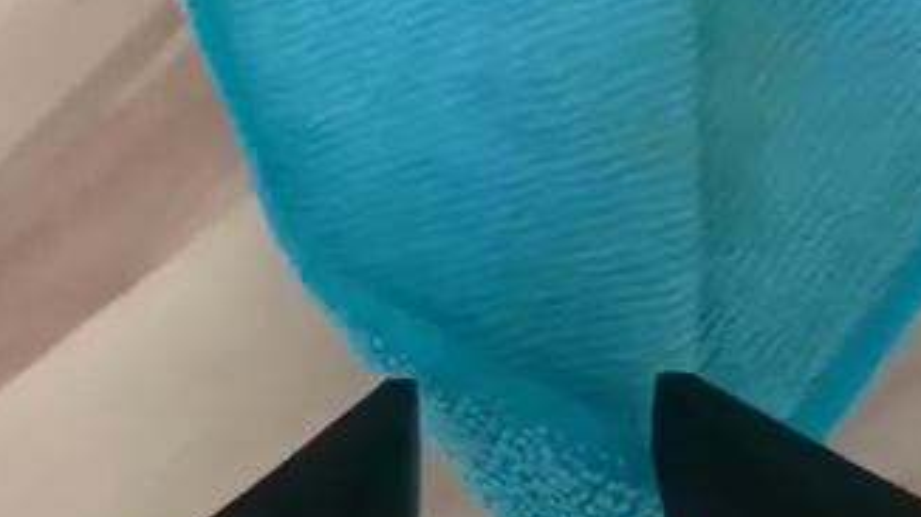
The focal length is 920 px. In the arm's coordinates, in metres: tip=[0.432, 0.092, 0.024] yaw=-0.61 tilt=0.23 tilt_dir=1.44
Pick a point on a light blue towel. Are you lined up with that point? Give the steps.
Light blue towel: pixel (721, 108)
Going straight down, the gripper lands at: (533, 371)
Offset right in the picture ≈ 0.024 m
Offset up in the picture ≈ 0.037 m
Picture right, in the arm's axes = (cos(yaw), sin(yaw)) = (cos(-0.61), sin(-0.61)) = (0.820, -0.573)
Picture up, in the arm's axes = (-sin(yaw), cos(yaw)) = (0.573, 0.820)
Move = offset right × picture right + offset up × picture up = 0.024 × (0.820, -0.573) + 0.037 × (0.573, 0.820) = (0.041, 0.017) m
Goal = tip + move = (0.432, 0.092) + (0.041, 0.017) = (0.473, 0.109) m
Length of the move = √(0.041² + 0.017²) = 0.044 m
Lined up (within 0.02 m)? 0.044 ≥ 0.02, so no
